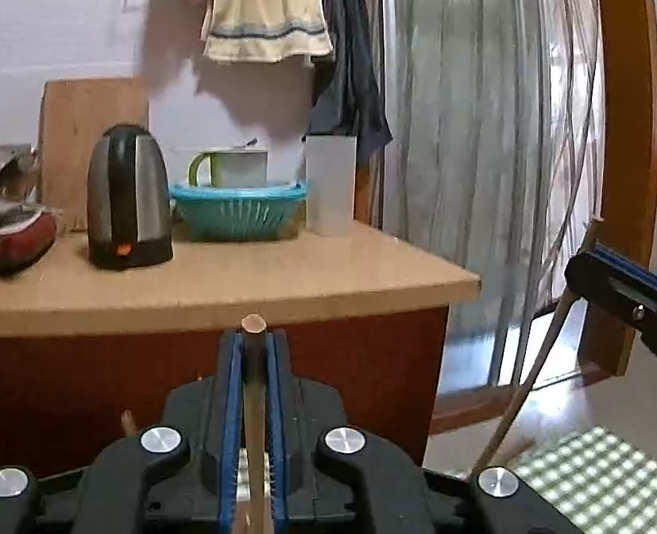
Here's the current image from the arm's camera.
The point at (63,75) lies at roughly 38.0 inches from the camera.
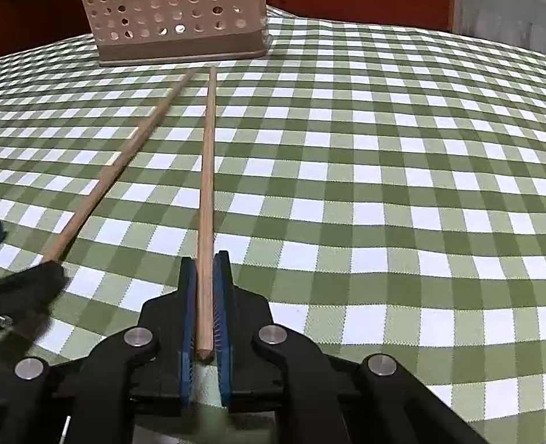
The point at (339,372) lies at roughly 3.2 inches from the camera.
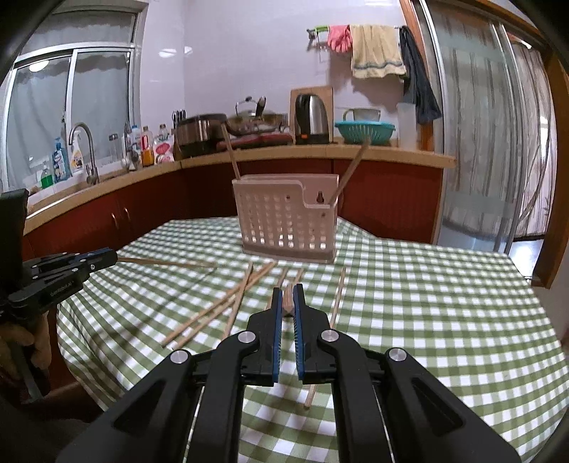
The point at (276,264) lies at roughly 15.6 inches from the camera.
